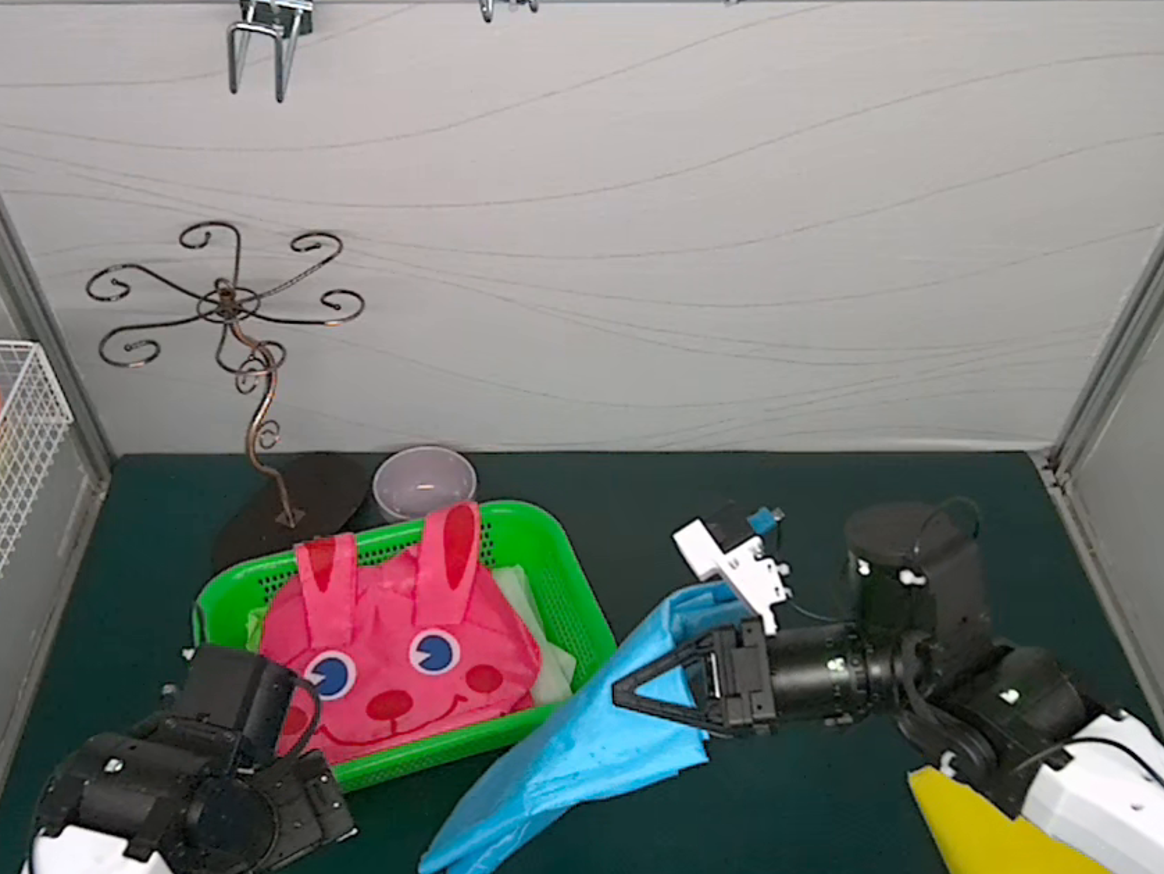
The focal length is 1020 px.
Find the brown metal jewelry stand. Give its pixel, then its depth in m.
(235, 311), 0.923 m
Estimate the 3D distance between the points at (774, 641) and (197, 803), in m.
0.34
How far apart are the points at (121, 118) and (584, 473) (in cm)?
57.4
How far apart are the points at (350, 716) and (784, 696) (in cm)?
46.0
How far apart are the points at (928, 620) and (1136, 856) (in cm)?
14.8
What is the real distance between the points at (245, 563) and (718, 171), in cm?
59.9
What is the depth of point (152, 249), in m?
0.99
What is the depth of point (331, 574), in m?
1.00
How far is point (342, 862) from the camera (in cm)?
69.5
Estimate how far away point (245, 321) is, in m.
0.92
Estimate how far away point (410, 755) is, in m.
0.87
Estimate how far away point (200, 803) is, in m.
0.53
